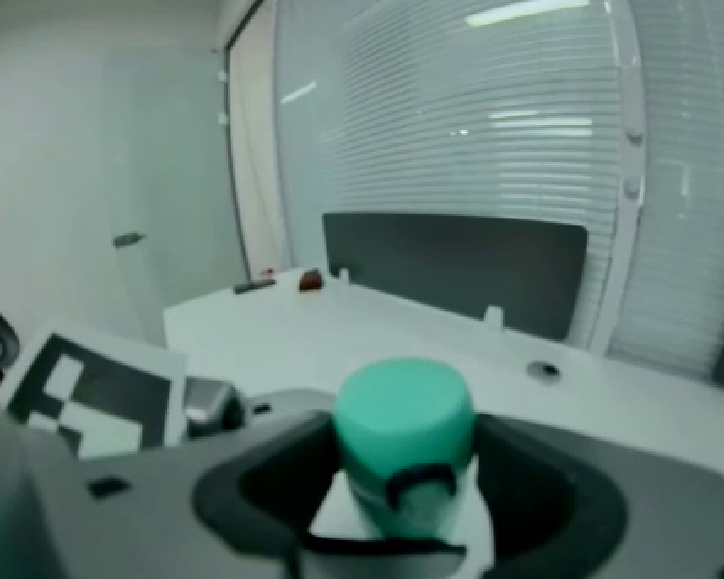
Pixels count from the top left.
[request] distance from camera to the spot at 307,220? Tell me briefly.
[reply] 42.2 inches.
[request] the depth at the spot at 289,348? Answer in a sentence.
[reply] That's 22.0 inches.
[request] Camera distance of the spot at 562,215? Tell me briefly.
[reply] About 15.2 inches from the camera.
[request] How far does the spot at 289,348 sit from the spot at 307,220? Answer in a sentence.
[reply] The distance is about 26.4 inches.
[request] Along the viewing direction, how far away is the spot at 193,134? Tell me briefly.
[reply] Looks like 62.3 inches.
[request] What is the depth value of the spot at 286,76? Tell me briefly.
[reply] Approximately 36.8 inches.
